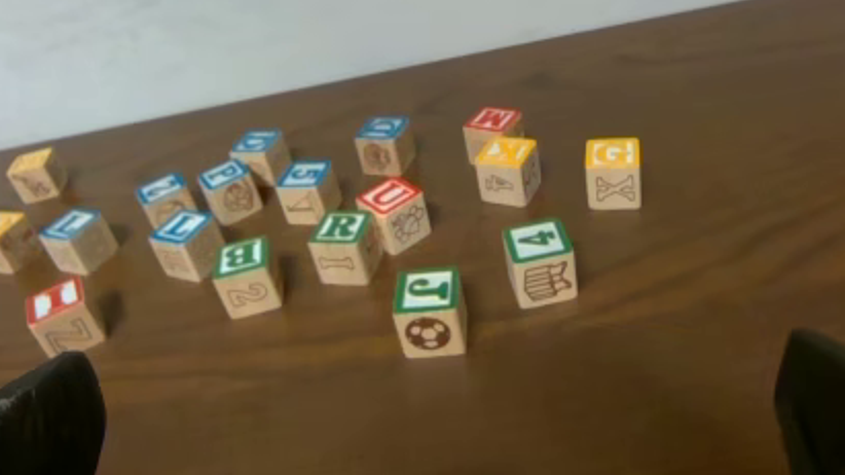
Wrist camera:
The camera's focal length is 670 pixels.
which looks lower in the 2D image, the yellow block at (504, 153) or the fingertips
The fingertips
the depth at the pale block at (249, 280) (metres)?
0.359 metres
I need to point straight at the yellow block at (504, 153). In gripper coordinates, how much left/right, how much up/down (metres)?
Right 0.048 metres and down 0.093 metres
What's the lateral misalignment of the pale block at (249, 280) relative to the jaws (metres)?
Left 0.095 metres
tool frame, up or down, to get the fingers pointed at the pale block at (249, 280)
Down
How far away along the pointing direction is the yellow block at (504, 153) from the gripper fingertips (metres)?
0.300 metres
